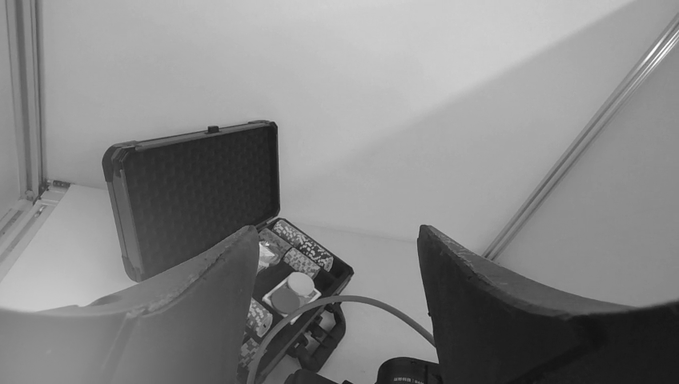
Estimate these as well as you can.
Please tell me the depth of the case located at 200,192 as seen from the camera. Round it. 59 cm.
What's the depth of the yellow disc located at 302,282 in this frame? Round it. That's 62 cm.
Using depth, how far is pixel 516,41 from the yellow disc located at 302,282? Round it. Approximately 66 cm.
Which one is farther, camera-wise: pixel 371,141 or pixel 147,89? Pixel 371,141 is farther.
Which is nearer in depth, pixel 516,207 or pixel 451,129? It looks like pixel 451,129 is nearer.
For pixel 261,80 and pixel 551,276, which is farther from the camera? Pixel 551,276, I'd say.
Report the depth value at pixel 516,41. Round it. Maybe 72 cm.
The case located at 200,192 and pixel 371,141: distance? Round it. Around 39 cm, point to point.
